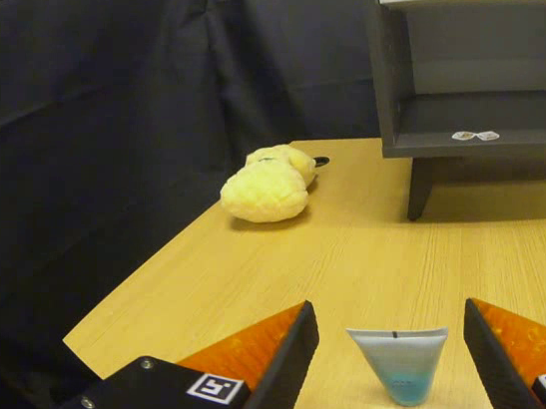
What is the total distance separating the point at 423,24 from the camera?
0.421 metres

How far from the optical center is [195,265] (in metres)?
0.429

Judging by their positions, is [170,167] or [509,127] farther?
[170,167]

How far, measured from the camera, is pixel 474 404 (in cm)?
17.5

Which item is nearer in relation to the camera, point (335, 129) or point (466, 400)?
point (466, 400)

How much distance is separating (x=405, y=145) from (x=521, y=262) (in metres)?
0.200

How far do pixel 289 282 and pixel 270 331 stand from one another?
0.754 ft

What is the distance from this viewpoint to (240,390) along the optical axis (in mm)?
87

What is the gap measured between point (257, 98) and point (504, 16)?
70.1cm

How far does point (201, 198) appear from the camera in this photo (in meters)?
0.973

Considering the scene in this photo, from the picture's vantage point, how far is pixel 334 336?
283 millimetres

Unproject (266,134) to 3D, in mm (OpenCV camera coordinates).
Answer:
(-27, -232, 945)

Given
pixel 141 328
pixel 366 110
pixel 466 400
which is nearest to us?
pixel 466 400

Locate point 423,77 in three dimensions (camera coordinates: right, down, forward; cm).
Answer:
(24.7, -25.3, 47.8)

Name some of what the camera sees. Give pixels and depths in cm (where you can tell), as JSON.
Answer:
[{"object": "cabinet", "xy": [394, 47]}, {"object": "square black-and-white coded marker", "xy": [215, 387], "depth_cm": 8.6}, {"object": "small tube", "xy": [401, 366], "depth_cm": 15.0}]

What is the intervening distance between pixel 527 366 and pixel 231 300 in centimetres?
32.2

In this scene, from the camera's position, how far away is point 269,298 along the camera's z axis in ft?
1.140

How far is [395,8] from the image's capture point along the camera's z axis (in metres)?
0.302
